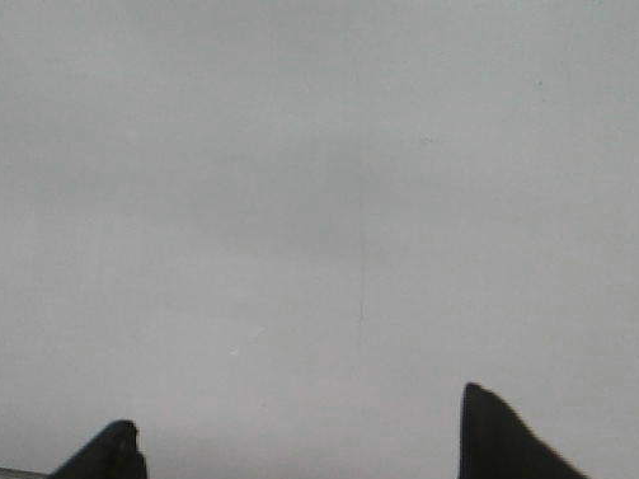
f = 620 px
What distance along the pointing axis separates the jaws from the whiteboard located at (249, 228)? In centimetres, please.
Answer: 22.4 centimetres
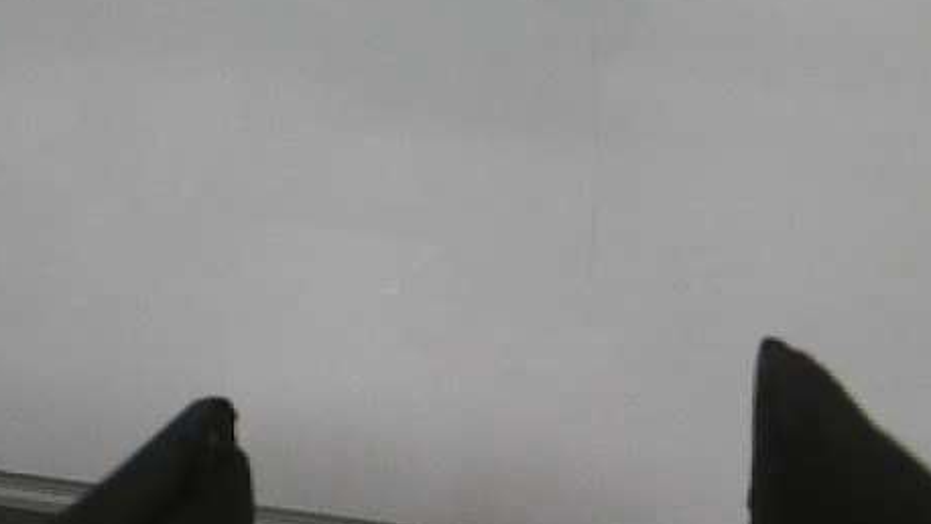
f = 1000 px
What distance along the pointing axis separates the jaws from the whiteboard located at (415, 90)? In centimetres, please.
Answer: 22.3 centimetres
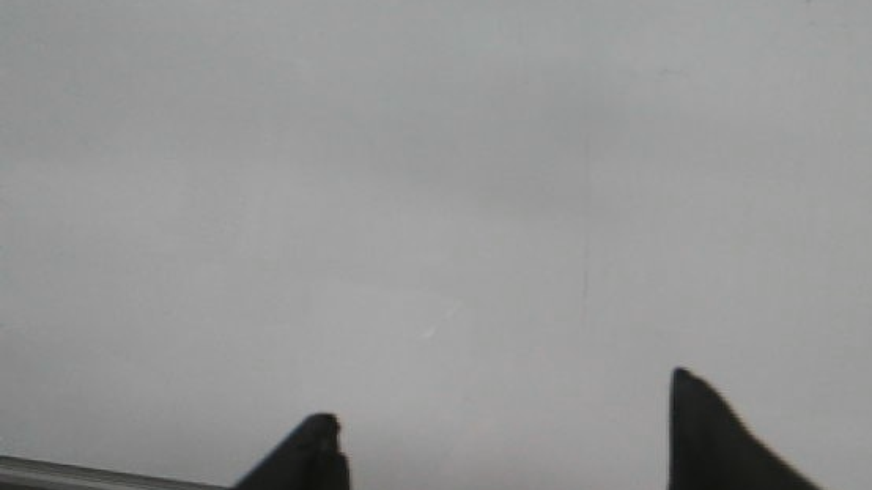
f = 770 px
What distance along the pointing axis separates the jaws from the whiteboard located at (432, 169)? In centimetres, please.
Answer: 22.4 centimetres
